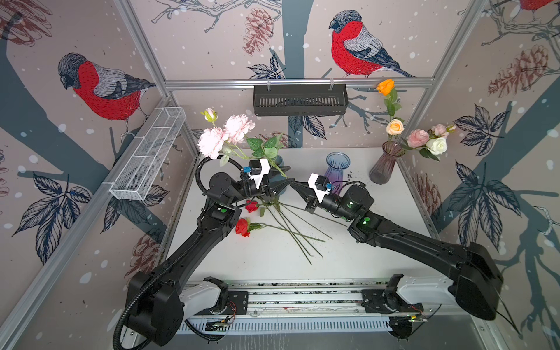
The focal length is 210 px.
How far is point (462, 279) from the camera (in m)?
0.406
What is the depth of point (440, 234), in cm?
94.8
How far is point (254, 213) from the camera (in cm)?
96.1
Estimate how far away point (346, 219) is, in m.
0.606
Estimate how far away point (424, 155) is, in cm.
75.4
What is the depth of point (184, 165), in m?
1.196
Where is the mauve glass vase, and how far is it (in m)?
(380, 173), 1.062 m
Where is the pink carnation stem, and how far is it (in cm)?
(418, 138), 82.9 cm
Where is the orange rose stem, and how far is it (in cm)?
(386, 87), 90.5 cm
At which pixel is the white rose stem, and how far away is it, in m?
(435, 146), 0.668 m
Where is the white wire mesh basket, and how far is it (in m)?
(163, 125), 0.919 m
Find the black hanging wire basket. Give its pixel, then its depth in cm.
(281, 101), 109.6 cm
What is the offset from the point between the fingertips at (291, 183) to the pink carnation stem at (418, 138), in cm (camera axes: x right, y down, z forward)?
50.2, -16.2, 17.5
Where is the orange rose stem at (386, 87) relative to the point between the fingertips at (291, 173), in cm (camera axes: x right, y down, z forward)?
41.0, -36.2, 27.9
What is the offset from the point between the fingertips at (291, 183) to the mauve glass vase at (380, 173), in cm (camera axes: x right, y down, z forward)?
45.6, -2.0, 40.8
